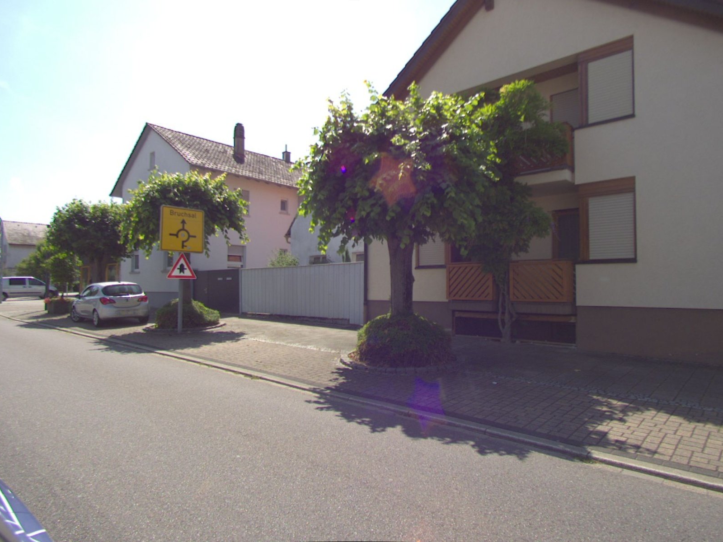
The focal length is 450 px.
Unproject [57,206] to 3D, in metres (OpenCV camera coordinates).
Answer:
(-13.17, -2.73, 19.36)

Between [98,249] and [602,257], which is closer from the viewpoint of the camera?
[602,257]

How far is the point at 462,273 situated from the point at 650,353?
411 centimetres

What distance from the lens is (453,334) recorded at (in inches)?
330

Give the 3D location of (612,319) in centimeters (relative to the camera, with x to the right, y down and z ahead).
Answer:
(502, 94, 909)

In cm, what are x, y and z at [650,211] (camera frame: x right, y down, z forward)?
(552, -111, 867)

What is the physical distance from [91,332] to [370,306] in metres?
8.57

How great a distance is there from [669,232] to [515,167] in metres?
3.23

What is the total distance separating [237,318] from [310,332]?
5.13m

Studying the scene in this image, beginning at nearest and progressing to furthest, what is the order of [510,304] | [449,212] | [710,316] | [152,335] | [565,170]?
[449,212] → [710,316] → [565,170] → [510,304] → [152,335]

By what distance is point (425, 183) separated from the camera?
7.00m

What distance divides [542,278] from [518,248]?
2.69 ft

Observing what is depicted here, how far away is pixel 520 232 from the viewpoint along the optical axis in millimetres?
9002

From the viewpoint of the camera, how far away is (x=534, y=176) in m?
9.90

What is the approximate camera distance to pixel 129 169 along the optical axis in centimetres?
2583

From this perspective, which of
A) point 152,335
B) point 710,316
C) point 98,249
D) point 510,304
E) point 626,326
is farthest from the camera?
point 98,249

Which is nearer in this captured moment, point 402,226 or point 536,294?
point 402,226

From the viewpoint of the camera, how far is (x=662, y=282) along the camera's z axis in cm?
853

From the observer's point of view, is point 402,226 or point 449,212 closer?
point 449,212

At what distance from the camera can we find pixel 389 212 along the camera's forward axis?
6926 millimetres

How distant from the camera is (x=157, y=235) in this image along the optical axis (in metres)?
14.0

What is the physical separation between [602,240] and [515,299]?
82.3 inches

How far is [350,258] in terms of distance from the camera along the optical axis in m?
14.9
